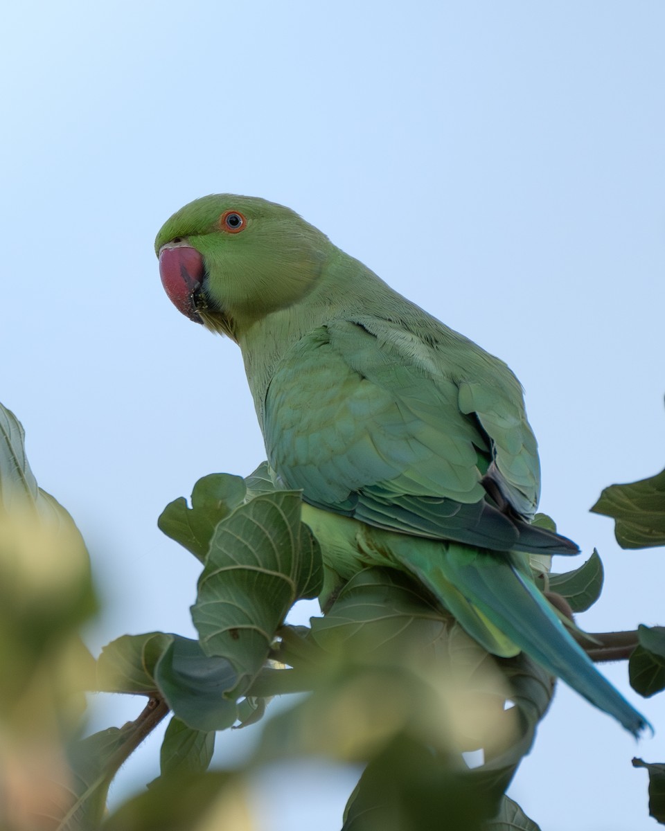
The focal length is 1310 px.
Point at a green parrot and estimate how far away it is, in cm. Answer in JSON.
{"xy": [383, 426], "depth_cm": 40.8}
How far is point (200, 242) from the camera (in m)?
0.536
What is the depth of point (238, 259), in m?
0.528
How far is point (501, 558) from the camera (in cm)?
36.8
